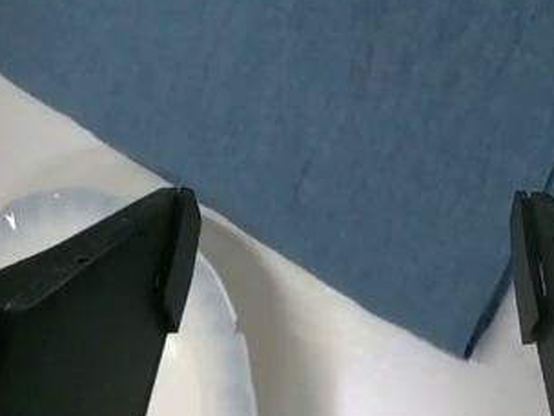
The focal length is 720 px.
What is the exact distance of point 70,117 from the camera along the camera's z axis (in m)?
0.410

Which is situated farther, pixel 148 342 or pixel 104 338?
pixel 148 342

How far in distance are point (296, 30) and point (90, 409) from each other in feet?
0.854

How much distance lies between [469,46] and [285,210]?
4.46 inches

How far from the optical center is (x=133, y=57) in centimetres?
38.4

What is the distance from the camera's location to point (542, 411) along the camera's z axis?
29.6 centimetres

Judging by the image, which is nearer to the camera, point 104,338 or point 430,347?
point 104,338

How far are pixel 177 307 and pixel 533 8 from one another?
21.6 centimetres

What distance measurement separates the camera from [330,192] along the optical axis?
1.080 ft

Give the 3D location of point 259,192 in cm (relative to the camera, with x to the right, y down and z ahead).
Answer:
(-0.8, -0.8, 34.5)

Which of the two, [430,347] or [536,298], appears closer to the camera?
[536,298]

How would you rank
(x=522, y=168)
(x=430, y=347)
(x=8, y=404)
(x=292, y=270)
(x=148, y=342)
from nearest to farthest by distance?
(x=8, y=404), (x=148, y=342), (x=522, y=168), (x=430, y=347), (x=292, y=270)

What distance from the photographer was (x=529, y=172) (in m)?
0.291

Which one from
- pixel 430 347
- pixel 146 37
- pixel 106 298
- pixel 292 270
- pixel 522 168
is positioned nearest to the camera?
pixel 106 298

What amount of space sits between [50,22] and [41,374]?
1.158 ft

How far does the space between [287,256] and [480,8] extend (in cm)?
14.5

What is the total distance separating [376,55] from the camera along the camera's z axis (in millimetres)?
325

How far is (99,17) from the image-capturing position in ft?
1.302

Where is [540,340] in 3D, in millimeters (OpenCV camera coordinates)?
(49, 25, 132)

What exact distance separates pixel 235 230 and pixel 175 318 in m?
0.206

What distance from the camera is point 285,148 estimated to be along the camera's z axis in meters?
0.342

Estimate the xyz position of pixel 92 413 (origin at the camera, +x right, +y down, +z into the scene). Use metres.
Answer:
(-0.026, 0.029, 0.113)

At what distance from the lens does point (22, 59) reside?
419 mm
